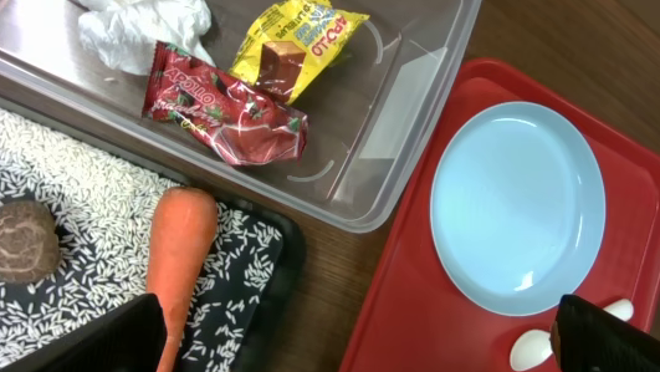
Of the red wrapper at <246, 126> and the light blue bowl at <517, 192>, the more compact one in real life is the red wrapper.
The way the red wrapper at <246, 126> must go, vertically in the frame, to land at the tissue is up.
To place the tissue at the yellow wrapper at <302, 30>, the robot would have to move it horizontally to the right in the image.
